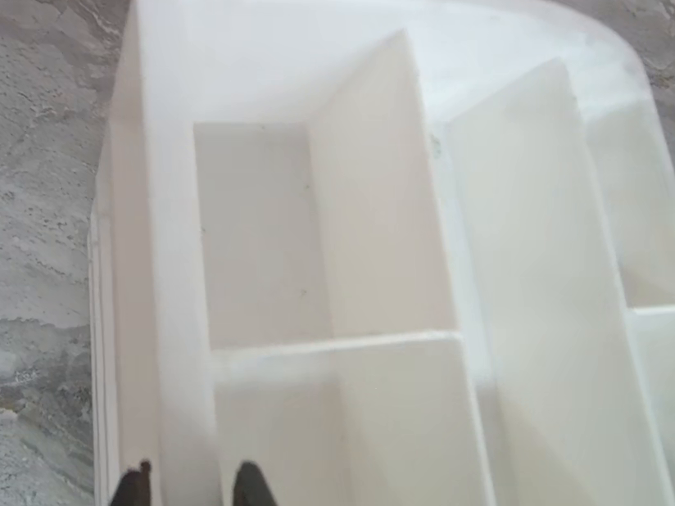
[INFO] point (561, 197) distance from viewpoint (centimeters): 18
[INFO] point (459, 106) depth estimate (centimeters): 19
[INFO] distance between point (591, 263) and point (561, 197) (centimeters): 2
[INFO] nearer item, point (425, 390) vs point (638, 210): point (425, 390)
[INFO] 3D distance between point (638, 210) and point (459, 106) (centimeters): 6
[INFO] point (468, 43) distance from viewpoint (centimeters): 16
[INFO] camera range to point (428, 71) (centimeters): 17
